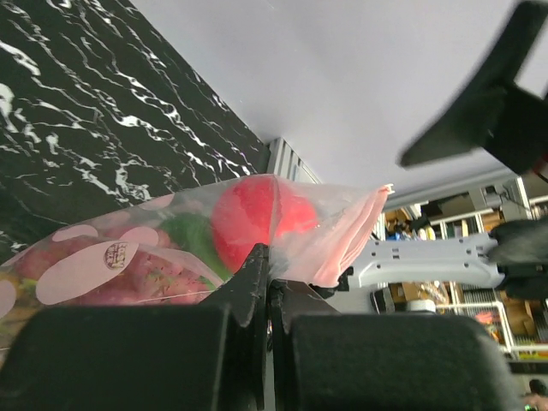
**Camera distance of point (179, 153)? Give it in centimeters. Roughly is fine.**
Estimated at 48 centimeters.

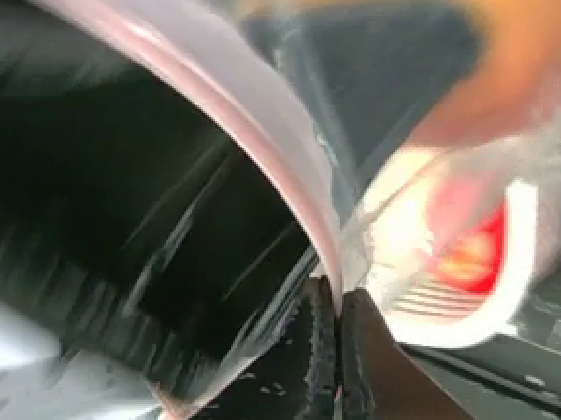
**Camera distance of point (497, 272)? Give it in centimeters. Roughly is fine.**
Estimated at 43 centimeters.

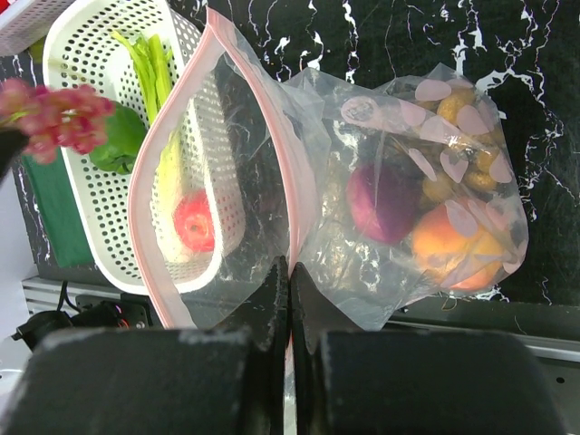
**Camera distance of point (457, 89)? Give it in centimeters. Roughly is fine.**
Estimated at 31 centimeters.

